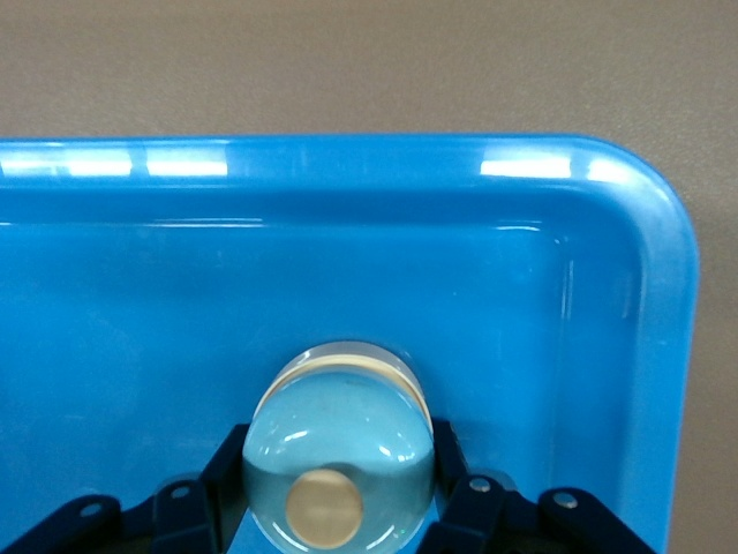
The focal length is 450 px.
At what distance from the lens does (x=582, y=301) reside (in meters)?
0.136

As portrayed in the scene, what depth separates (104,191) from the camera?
0.123 meters

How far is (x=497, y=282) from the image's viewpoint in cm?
14.5

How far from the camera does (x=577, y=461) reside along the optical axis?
0.141 metres

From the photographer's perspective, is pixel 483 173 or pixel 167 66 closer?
pixel 483 173

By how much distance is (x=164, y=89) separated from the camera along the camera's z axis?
0.481 ft

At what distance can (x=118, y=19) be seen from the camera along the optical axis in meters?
0.145

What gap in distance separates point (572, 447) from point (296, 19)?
0.162 meters

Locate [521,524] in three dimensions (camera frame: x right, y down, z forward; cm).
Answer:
(3.5, 5.8, 10.4)

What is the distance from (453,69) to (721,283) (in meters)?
0.109

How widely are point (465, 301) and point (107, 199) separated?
4.50 inches

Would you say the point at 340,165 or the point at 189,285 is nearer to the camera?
the point at 340,165

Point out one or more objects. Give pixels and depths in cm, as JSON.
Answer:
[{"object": "blue bell", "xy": [341, 444], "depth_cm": 11.7}]

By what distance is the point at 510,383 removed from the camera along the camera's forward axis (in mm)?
149

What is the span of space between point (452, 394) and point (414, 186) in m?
0.075

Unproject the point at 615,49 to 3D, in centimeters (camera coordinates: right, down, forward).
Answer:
(7.4, -7.0, 13.4)

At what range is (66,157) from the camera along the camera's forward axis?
0.392ft

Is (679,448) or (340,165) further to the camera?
(679,448)
